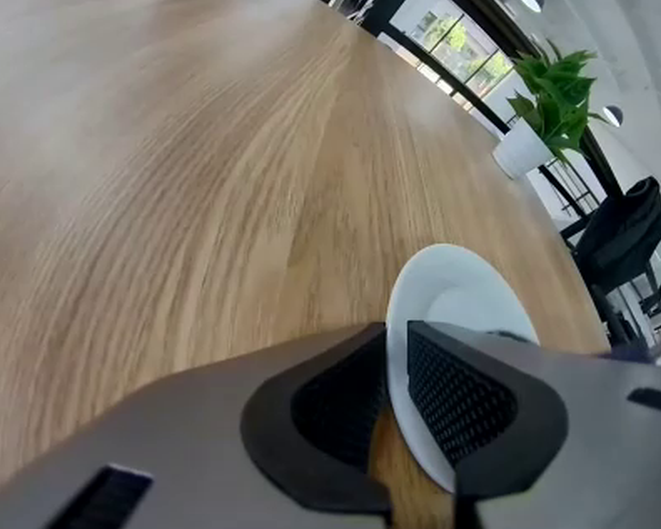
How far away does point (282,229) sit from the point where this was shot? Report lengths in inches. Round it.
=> Close to 5 in.
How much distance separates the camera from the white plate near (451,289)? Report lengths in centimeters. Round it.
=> That's 15 cm.
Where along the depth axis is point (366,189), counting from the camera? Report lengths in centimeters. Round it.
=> Approximately 16 cm.
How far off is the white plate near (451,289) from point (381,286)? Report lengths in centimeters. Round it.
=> Approximately 5 cm.
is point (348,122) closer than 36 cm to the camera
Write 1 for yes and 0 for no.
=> 1
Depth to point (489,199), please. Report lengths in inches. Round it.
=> Looks like 11 in.
